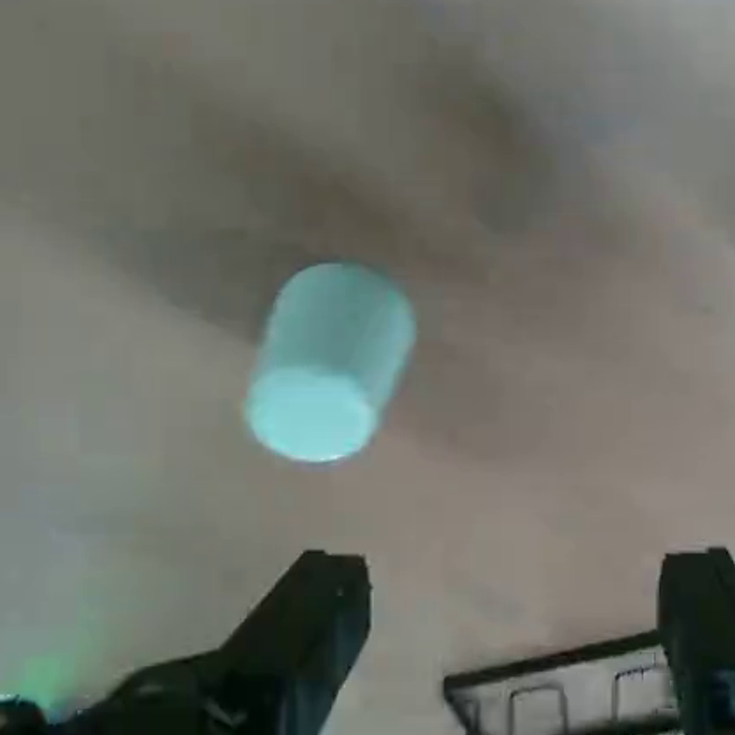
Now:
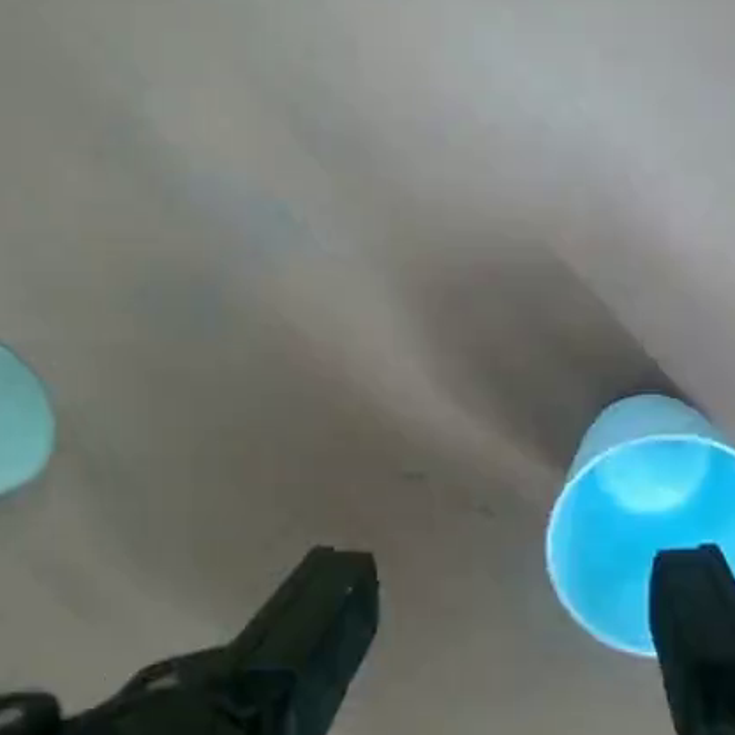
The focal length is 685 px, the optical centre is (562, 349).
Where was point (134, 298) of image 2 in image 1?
[467, 215]
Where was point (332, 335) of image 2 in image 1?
[635, 218]
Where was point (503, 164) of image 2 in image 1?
out of view
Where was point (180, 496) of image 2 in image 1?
[517, 358]
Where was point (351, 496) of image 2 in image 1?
[653, 336]
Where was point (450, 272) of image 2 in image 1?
[732, 152]
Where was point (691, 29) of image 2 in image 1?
out of view
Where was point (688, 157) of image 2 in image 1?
out of view
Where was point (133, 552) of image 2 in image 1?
[483, 404]
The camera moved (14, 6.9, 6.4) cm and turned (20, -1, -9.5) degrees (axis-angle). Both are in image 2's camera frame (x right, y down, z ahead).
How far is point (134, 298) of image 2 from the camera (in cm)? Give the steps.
Same point in image 1: (467, 215)
Lens distortion: small
Without the rotation = (467, 215) rotated by (-20, 1, 9.5) degrees = (483, 443)
Disparity in x = 483 - 134 = 349 px
Pixels from centre = 483 - 562 = -79 px
Depth = (focal length * move right - pixels from centre * move ahead) / disparity = (685 * 14 - (-79) * 6.4) / 349 = (9590 - (-505.6)) / 349 = 10095.6 / 349 = 28.9 cm
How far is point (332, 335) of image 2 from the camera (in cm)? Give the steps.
Same point in image 1: (635, 218)
Lens distortion: small
Without the rotation = (635, 218) rotated by (-20, 1, 9.5) degrees = (648, 473)
Disparity in x = 648 - 332 = 316 px
Pixels from centre = 648 - 562 = 86 px
Depth = (focal length * move right - pixels from centre * move ahead) / disparity = (685 * 14 - 86 * 6.4) / 316 = (9590 - 550.4) / 316 = 9039.6 / 316 = 28.6 cm
